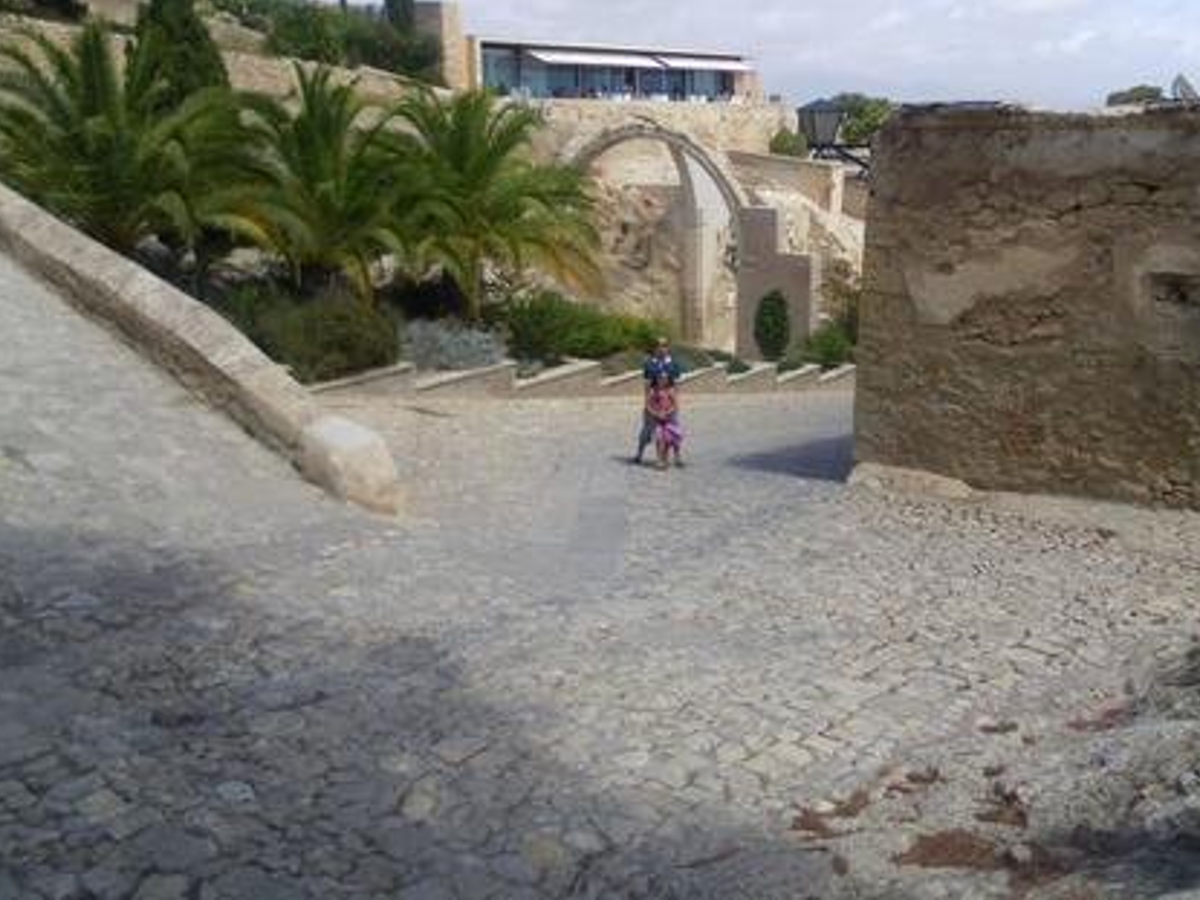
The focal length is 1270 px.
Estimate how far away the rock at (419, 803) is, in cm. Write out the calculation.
Edges: (420, 780), (420, 822)
True size ≈ 13.0 cm
Apparent size = 822 - 780 = 42 px
Depth = focal length · true size / apparent size = 1270 · 13.0 / 42 = 393.1 cm
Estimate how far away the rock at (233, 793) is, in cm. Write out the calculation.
Edges: (215, 793), (255, 793)
True size ≈ 12.3 cm
Apparent size = 255 - 215 = 40 px
Depth = focal length · true size / apparent size = 1270 · 12.3 / 40 = 390.5 cm
